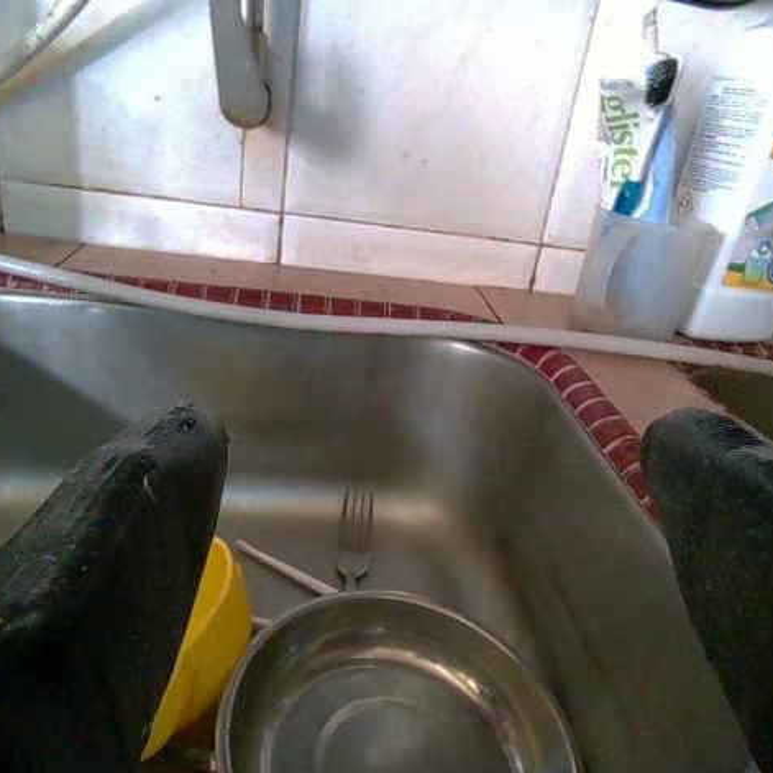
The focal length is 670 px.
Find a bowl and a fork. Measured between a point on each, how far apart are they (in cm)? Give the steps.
Bowl: pixel (368, 690), depth ≈ 33.5 cm
Fork: pixel (356, 504), depth ≈ 44.9 cm
Difference across the image ≈ 7.4 cm
Depth difference = 44.9 - 33.5 = 11.4 cm
Distance = √(difference across the image² + depth difference²) = √(7.4² + 11.4²) = 13.6 cm
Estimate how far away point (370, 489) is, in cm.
45.1
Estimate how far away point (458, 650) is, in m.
0.360
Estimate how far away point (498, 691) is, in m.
0.335
